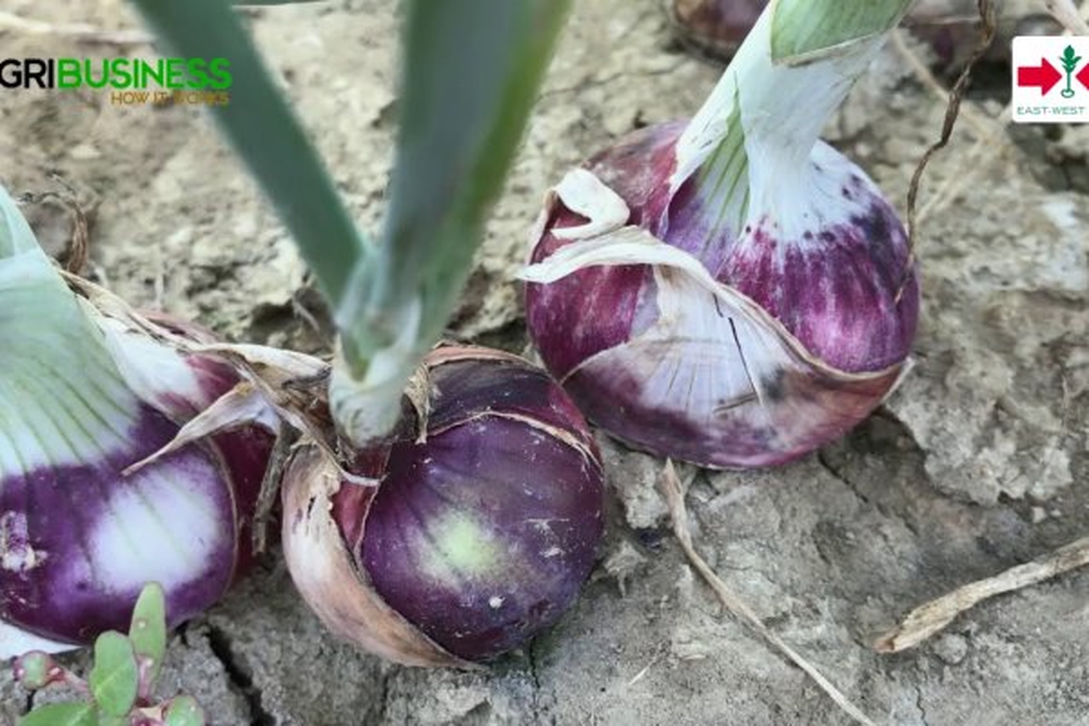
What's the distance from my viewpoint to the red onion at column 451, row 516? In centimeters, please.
36 centimeters
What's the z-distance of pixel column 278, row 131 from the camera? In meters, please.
0.26 meters
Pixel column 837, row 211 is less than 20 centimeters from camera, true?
No
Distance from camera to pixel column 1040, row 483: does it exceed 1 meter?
No
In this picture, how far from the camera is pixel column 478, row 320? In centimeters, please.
47 centimeters
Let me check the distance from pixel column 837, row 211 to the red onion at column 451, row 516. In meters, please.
0.11 meters
